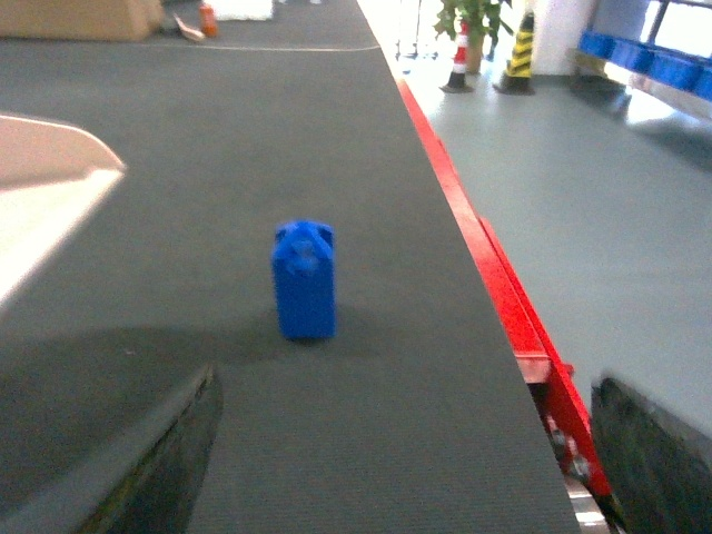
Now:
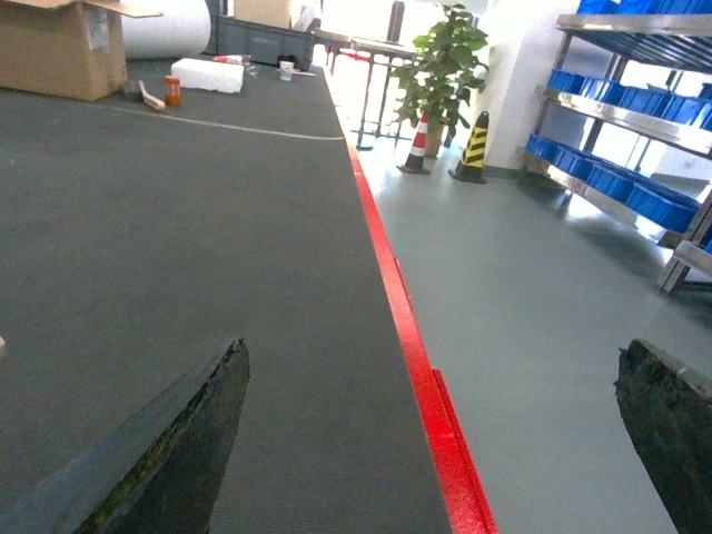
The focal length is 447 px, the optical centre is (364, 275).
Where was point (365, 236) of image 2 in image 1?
[409, 124]
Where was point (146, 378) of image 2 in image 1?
[229, 235]
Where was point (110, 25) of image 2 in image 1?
out of view
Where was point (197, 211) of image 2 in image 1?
[249, 118]
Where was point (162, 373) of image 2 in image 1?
[242, 231]
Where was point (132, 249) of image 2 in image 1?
[198, 150]
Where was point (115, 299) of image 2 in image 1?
[192, 185]
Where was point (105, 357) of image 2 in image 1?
[193, 224]
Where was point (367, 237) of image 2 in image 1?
[412, 124]
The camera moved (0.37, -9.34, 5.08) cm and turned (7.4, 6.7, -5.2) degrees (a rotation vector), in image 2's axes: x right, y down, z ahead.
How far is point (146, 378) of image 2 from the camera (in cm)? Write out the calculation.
In image 1: (229, 235)
Lens distortion: small
Without the rotation = (229, 235) rotated by (-7.4, -6.7, 5.2) degrees = (172, 277)
Shift in y = 277 - 378 = -101 px
Pixels from centre = 277 - 275 = 2 px
Depth = (focal length × move down - pixels from centre × move ahead) / shift = (447 × (-9.34) - 2 × 5.08) / (-101) = (-4174.98 - 10.16) / (-101) = -4185.14 / (-101) = 41.4 cm
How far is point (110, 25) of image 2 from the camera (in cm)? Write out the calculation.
In image 1: out of view, so can't triangulate
Depth by eye ≈ 126.9 cm
